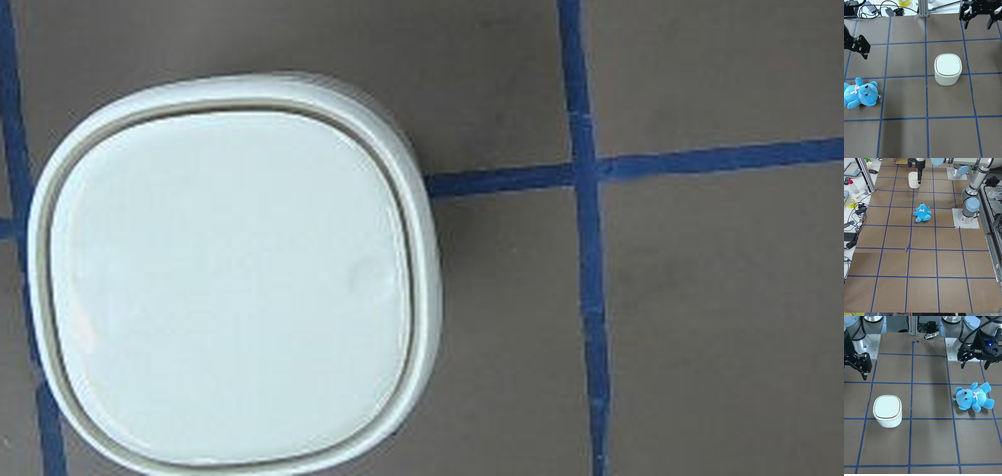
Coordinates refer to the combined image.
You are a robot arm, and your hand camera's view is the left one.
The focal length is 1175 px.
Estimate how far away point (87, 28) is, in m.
0.503
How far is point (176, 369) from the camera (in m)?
0.395
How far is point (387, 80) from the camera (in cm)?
50.7
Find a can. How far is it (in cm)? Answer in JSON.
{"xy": [232, 279], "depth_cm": 38.8}
